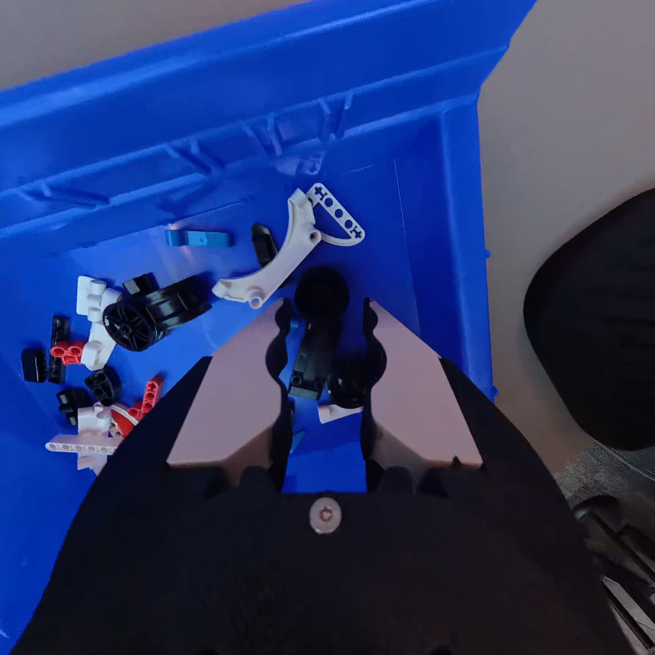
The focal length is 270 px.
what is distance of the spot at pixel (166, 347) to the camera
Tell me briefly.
Maybe 17.8 cm.
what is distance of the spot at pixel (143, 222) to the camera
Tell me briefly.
Maybe 14.0 cm.
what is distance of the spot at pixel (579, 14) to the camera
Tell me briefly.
Maybe 13.6 cm.
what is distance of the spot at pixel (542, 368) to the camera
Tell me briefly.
Maybe 20.4 cm.
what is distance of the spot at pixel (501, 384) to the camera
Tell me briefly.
Maybe 20.7 cm.
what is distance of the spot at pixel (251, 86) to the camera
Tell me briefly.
Maybe 6.5 cm.
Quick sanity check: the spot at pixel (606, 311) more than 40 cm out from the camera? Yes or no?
no
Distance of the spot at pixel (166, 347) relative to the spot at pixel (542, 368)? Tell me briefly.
About 26.6 cm, straight-line.
